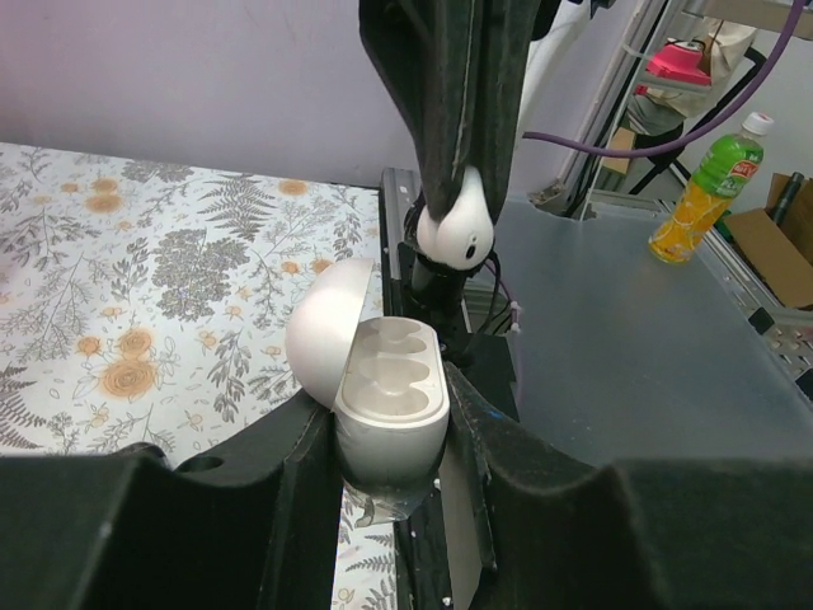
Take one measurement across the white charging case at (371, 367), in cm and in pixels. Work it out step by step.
Actual size: about 4.9 cm
Opposite edges: (324, 272), (426, 478)
Size in the image = sqrt((426 - 324)^2 + (478 - 272)^2) = 230 px
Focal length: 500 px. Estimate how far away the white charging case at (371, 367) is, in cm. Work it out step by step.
Distance = focal length * actual size / size in the image = 500 * 4.9 / 230 = 10.7 cm
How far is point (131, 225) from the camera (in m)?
0.590
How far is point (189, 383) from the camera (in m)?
0.451
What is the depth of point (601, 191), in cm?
86.2
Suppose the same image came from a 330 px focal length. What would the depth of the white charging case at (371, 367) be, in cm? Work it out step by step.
Distance = focal length * actual size / size in the image = 330 * 4.9 / 230 = 7.0 cm
